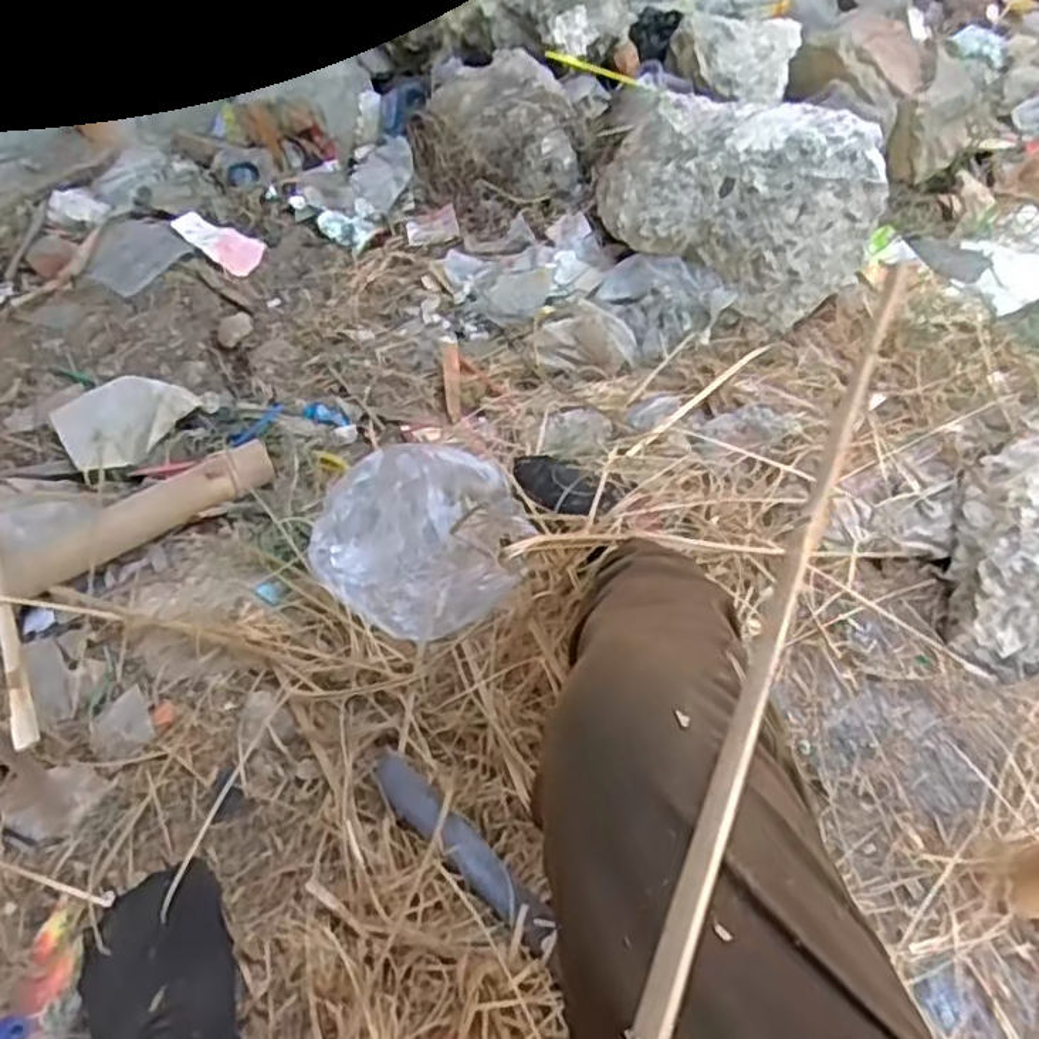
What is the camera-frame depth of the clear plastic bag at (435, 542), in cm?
80.0
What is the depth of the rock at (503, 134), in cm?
122.2
